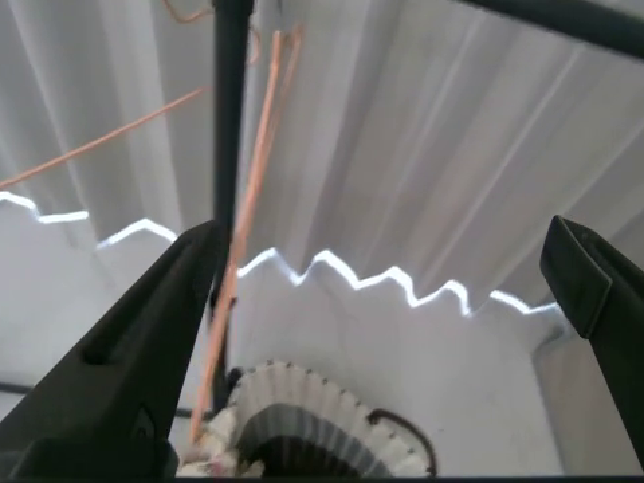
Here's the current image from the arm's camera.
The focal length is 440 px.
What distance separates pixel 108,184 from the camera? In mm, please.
About 1209 mm.
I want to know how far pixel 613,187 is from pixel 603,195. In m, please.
Around 0.033 m, point to point.
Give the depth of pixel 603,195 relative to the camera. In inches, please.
About 40.5 in.
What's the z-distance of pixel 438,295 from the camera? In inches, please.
That's 56.7 in.
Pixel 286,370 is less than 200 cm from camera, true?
yep
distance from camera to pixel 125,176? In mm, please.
Approximately 1210 mm.
